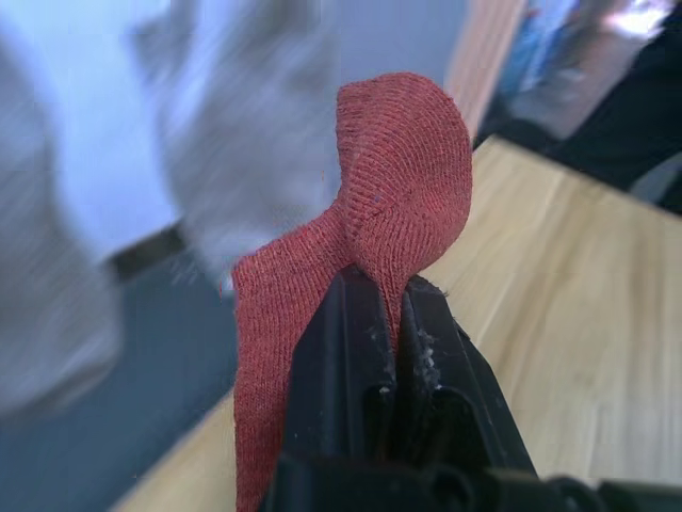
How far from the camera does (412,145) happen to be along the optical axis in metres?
0.094

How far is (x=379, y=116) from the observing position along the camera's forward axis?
0.096 meters

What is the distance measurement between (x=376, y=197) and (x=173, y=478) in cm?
20.5

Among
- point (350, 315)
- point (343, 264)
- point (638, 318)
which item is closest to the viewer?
point (350, 315)

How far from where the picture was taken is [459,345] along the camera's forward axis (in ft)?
0.230

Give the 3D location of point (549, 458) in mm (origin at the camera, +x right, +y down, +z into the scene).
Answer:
(122, 117, 240)

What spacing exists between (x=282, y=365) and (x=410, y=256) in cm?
3.9

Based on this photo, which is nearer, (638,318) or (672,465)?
(672,465)

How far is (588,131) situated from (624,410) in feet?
2.453

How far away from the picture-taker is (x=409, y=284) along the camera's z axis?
3.46 inches

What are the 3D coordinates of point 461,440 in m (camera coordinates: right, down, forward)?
(0.018, 0.027, 0.060)

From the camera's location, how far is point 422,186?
0.096 meters

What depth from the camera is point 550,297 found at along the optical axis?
335 mm

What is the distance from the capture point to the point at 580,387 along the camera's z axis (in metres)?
0.275

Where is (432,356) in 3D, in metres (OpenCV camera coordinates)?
(0.015, 0.016, 0.067)

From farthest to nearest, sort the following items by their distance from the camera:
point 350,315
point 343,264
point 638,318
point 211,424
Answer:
point 638,318 → point 211,424 → point 343,264 → point 350,315

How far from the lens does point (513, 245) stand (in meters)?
0.379

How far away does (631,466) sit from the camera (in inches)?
9.38

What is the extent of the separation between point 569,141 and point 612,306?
656 mm

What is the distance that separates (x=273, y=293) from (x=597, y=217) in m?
0.425

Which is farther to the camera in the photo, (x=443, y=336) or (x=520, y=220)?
(x=520, y=220)

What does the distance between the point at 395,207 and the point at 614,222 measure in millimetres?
423

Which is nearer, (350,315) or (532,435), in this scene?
(350,315)
